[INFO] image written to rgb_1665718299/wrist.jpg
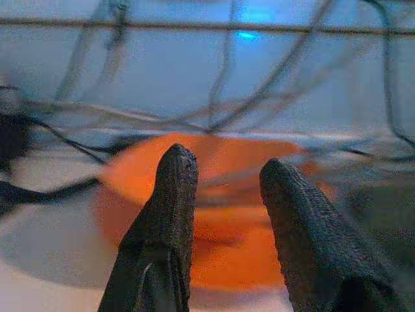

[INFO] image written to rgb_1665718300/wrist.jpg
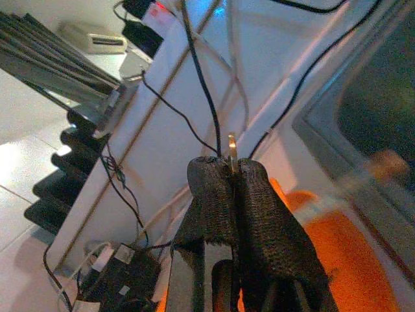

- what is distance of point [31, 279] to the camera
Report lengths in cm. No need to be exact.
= 64
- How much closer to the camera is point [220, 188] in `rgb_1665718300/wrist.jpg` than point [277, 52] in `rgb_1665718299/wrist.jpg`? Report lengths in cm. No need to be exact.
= 31
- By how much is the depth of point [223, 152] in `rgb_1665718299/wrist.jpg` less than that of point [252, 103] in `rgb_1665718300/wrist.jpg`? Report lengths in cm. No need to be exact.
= 14
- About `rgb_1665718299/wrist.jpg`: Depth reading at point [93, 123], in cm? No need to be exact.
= 44
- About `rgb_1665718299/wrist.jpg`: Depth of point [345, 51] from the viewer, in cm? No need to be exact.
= 39
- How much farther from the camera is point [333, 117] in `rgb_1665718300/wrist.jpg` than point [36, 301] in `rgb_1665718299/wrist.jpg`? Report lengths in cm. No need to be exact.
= 15
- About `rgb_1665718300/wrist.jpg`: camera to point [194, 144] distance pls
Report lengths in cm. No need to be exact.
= 50
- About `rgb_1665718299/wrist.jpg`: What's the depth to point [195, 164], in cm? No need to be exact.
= 10
